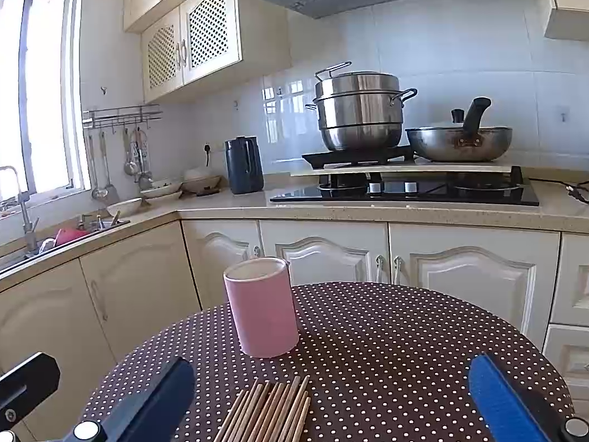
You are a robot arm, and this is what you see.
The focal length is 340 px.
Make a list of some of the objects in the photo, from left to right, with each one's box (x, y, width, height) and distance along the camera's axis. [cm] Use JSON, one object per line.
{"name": "white bowl", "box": [107, 198, 37, 20], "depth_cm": 128.5}
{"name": "white bowl", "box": [141, 179, 41, 20], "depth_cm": 149.1}
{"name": "white bowl", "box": [182, 175, 39, 19], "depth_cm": 164.7}
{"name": "pink cup", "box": [224, 258, 75, 100], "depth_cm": 40.0}
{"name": "black electric kettle", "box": [225, 137, 39, 57], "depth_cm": 133.0}
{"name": "black gas stove", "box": [271, 147, 268, 60], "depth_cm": 96.0}
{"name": "stainless steel steamer pot", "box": [308, 62, 109, 89], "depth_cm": 95.9}
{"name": "frying pan", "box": [406, 97, 107, 66], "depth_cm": 79.5}

